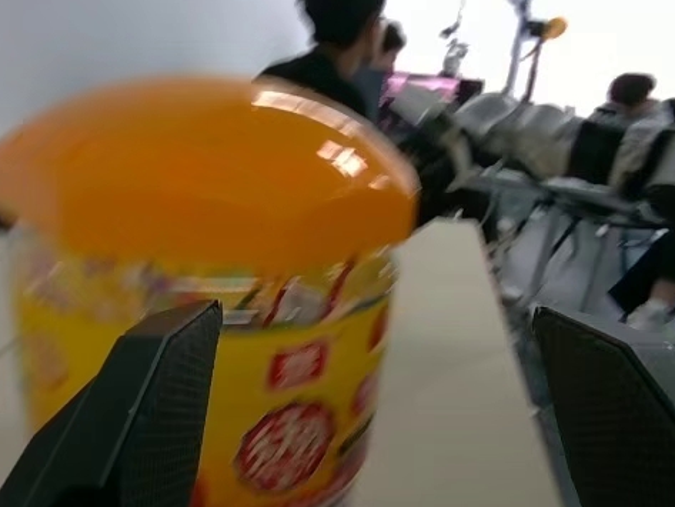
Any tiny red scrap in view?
no

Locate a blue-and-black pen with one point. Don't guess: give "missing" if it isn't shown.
missing

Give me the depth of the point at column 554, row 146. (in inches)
18.3 inches

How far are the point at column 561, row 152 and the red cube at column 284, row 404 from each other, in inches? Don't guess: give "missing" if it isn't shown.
missing

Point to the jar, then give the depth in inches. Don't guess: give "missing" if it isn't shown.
column 293, row 406, 5.8 inches

